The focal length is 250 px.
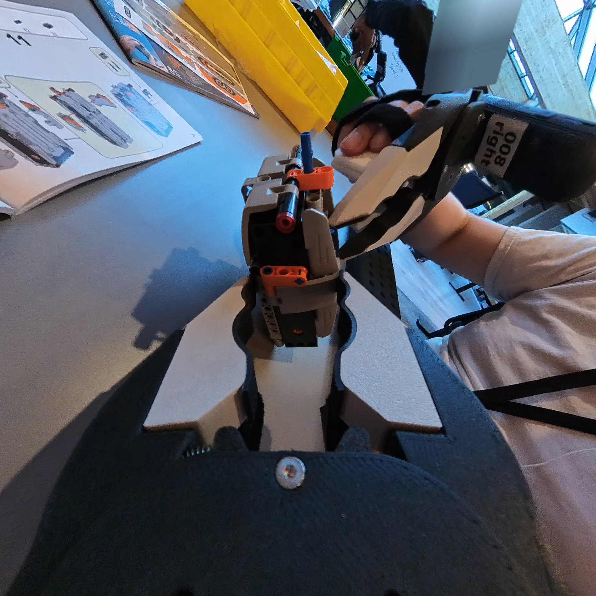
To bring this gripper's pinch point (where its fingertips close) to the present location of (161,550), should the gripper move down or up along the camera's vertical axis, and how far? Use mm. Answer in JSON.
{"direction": "down", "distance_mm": 56}

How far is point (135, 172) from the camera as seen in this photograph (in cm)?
17.7

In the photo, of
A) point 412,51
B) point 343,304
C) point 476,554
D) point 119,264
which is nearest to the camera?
point 476,554

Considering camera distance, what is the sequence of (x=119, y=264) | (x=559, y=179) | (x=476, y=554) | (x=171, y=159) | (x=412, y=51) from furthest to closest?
(x=412, y=51) > (x=171, y=159) > (x=559, y=179) > (x=119, y=264) > (x=476, y=554)

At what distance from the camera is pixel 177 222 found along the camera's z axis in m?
0.18

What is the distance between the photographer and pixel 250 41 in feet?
1.34

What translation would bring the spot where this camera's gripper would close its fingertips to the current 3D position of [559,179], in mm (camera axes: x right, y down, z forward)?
(176, -65, 15)

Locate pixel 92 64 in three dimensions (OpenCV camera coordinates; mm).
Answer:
(-161, -183, 196)

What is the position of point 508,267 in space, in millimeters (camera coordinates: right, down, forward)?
(316, -46, 375)

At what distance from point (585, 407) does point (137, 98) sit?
51.0cm

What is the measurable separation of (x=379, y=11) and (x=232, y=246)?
1271mm

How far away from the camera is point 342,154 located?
0.19 metres

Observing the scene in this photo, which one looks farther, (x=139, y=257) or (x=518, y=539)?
(x=139, y=257)

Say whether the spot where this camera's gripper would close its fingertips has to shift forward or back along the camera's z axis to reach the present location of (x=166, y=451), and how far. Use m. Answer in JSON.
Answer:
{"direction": "back", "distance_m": 0.096}

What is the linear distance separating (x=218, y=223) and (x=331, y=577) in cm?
21.5

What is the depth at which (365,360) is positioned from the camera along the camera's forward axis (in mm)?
80

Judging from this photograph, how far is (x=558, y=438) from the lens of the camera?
252 millimetres

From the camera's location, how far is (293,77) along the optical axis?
42.8cm

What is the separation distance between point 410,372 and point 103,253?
0.16 meters

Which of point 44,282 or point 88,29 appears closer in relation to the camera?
point 44,282

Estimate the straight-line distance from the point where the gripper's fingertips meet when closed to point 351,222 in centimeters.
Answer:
4.9

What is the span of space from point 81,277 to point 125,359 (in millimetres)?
46

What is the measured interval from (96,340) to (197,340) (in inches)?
2.56

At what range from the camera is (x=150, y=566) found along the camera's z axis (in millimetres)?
39

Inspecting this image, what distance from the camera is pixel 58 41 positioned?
0.18m

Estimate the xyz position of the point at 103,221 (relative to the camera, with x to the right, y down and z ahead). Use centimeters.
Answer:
(-11.3, -4.4, 14.5)

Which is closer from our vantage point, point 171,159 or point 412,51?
point 171,159
